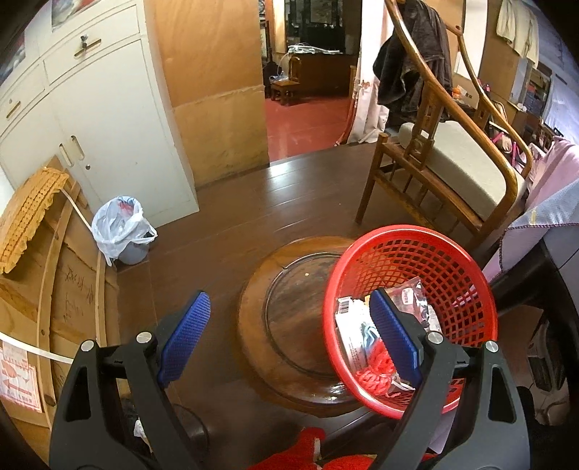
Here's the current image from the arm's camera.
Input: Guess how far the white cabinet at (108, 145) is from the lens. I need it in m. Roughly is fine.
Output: 0.58 m
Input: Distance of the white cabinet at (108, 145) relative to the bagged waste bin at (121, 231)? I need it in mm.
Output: 346 mm
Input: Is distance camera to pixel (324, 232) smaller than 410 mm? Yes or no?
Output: No
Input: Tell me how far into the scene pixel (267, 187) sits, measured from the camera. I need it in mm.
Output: 1191 mm
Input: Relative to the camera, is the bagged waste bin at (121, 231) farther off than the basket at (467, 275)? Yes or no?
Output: Yes
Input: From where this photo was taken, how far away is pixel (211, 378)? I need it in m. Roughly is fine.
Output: 0.57 m
